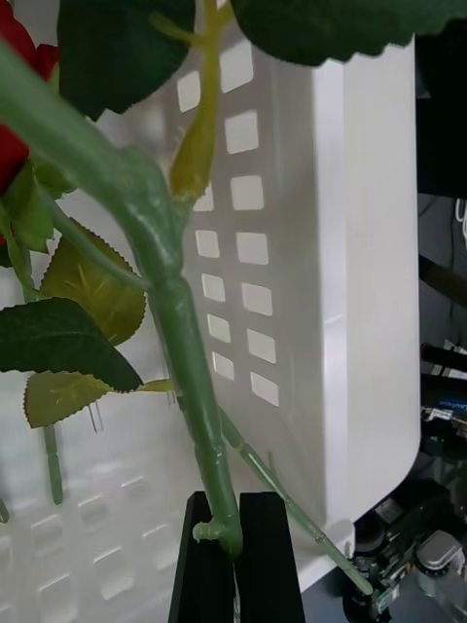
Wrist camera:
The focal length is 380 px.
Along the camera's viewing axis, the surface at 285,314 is 171 millimetres out.
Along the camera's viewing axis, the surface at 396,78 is 298 millimetres out.
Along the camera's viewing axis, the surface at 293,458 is 195 millimetres out.
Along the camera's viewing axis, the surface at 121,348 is 220 millimetres out.
